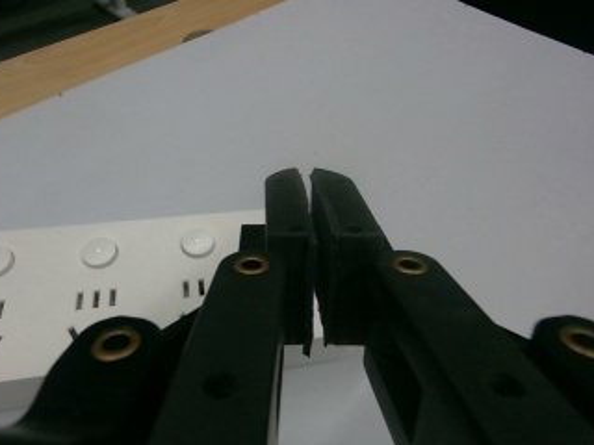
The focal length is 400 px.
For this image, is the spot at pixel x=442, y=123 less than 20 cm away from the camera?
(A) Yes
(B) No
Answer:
(B) No
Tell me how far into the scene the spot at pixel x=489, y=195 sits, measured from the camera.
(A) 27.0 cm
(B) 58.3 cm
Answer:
(A) 27.0 cm
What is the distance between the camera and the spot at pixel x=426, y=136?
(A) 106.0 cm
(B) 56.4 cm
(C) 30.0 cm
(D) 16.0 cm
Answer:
(C) 30.0 cm
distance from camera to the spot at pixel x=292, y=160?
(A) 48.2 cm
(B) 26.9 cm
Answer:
(B) 26.9 cm
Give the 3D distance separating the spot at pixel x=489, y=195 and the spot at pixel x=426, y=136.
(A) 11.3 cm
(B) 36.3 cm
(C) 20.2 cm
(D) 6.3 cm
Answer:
(D) 6.3 cm
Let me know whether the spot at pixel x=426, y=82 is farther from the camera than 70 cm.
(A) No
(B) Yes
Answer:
(A) No
